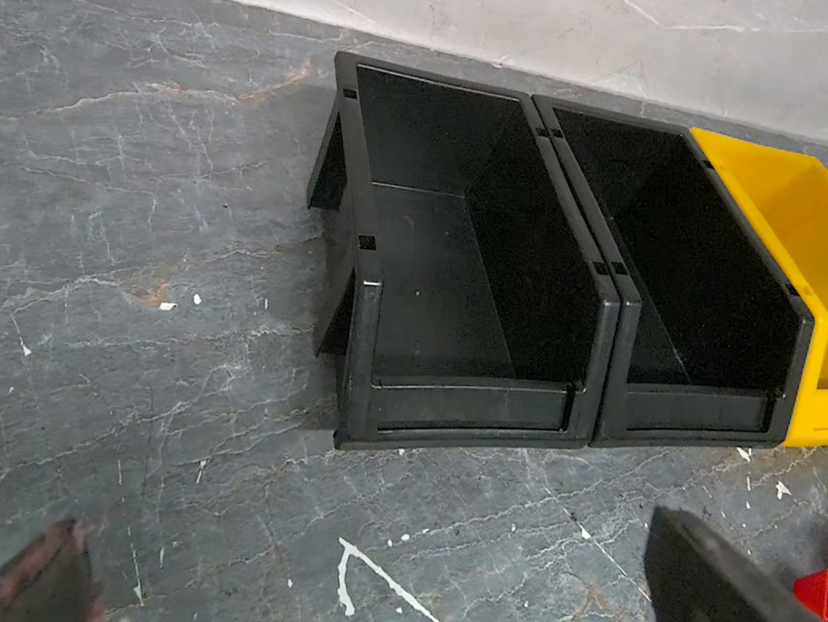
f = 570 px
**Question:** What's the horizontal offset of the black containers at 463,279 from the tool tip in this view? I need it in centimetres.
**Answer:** 5.4 centimetres right, approximately.

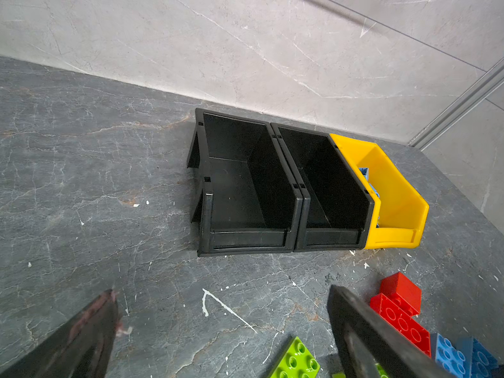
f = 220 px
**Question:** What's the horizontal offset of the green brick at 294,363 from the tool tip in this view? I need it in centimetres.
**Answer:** 6.9 centimetres right, approximately.

